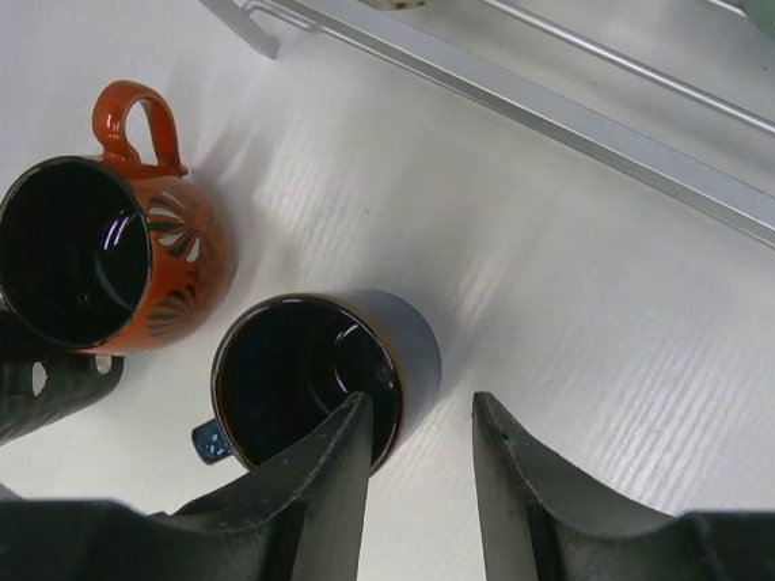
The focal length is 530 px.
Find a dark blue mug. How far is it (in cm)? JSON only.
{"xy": [319, 373], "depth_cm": 22.1}
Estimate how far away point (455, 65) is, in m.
0.138
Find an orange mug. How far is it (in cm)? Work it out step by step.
Location: (102, 258)
Edges: (33, 330), (186, 171)
Apparent size = sqrt((186 - 33)**2 + (330 - 171)**2) = 221 px
True size ~ 9.1 cm
Depth = focal length * true size / apparent size = 530 * 9.1 / 221 = 21.8 cm
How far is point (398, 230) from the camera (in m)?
0.234
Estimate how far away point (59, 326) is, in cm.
21.4
